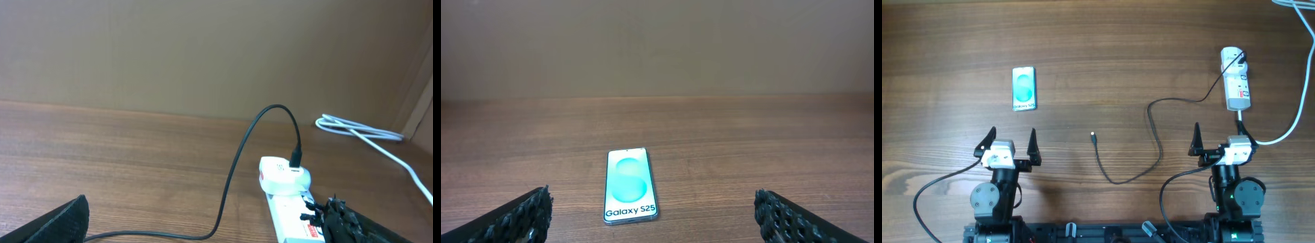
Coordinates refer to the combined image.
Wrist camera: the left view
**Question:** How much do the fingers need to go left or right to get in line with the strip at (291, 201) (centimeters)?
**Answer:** Looks like 11.8 centimeters right.

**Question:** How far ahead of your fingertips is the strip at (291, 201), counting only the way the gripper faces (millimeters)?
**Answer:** Around 189 millimeters forward.

